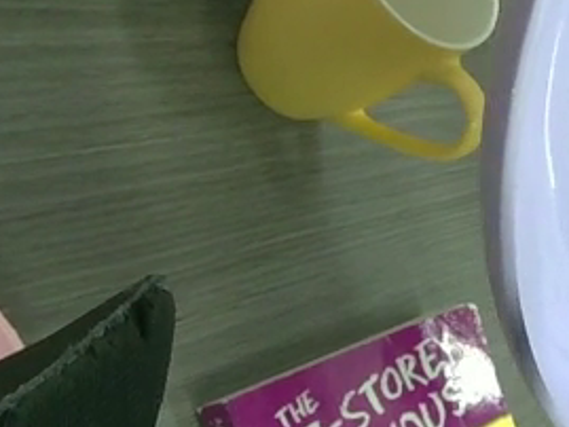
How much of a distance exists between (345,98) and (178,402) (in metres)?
0.142

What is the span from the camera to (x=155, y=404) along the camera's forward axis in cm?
14.2

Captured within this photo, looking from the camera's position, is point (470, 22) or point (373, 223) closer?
point (470, 22)

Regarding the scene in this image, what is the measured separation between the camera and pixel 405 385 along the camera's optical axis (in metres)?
0.349

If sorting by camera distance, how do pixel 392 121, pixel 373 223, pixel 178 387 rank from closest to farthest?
pixel 178 387
pixel 373 223
pixel 392 121

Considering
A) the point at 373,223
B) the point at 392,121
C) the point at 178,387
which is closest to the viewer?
the point at 178,387

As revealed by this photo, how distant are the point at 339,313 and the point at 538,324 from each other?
0.224 metres

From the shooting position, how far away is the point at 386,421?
0.340 metres

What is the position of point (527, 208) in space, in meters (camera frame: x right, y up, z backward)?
(0.043, 0.001, -0.141)

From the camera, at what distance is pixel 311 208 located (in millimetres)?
384

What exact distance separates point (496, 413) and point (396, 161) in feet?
0.442

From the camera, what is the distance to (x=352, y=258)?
387 mm

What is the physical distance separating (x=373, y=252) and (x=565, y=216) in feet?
0.783

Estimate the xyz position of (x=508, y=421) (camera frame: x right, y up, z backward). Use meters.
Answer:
(0.102, -0.095, -0.369)

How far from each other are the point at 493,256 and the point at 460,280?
29.2 cm

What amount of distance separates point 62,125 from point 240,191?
0.077 meters

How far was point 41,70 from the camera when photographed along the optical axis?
0.332 m

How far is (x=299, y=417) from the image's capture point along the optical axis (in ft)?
1.048

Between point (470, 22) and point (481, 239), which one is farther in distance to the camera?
point (481, 239)

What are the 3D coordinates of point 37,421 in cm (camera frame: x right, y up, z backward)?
(-2.7, -2.3, -9.6)

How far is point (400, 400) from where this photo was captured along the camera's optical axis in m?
0.346

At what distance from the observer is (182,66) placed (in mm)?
368
